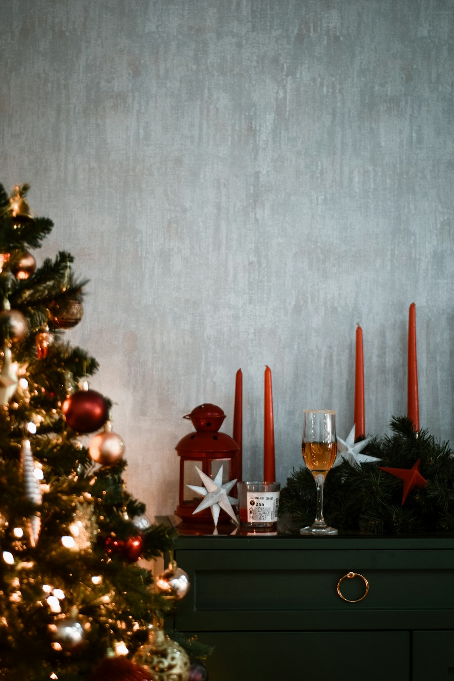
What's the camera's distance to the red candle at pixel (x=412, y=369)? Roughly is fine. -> around 72 in
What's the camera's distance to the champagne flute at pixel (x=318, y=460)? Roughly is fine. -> around 63 in
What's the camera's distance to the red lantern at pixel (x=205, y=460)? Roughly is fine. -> around 66 in
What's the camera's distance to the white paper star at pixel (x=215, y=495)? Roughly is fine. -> around 65 in
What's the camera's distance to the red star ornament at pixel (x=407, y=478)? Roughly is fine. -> around 64 in
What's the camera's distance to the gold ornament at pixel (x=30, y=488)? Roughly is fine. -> around 48 in
